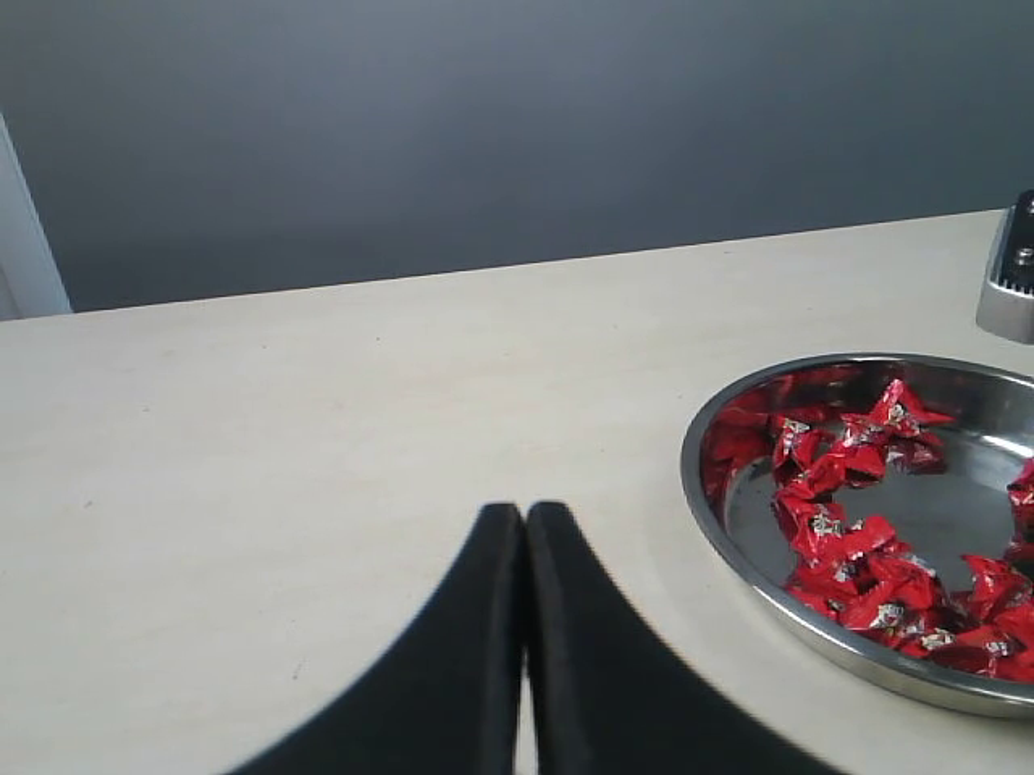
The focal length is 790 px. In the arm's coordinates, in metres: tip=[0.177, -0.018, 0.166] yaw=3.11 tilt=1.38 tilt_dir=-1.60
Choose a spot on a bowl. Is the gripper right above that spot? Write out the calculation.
Bowl: pixel (711, 485)
Spot straight below the gripper: below the image
Gap right in the image ≈ 0.101 m
Gap up in the image ≈ 0.233 m
Image right, in the arm's axes = (cos(yaw), sin(yaw)) = (cos(3.11), sin(3.11)) = (-1.000, 0.032)
Image up, in the arm's axes = (-sin(yaw), cos(yaw)) = (-0.032, -1.000)
Move = gap right * image right + gap up * image up = 0.101 * (-1.000, 0.032) + 0.233 * (-0.032, -1.000) = (-0.108, -0.230) m
Target = tip + move = (0.177, -0.018) + (-0.108, -0.230) = (0.069, -0.248) m
Distance to move = sqrt((-0.108)^2 + (-0.230)^2) = 0.254 m
Lined up (within 0.02 m)? 0.254 >= 0.02, so no
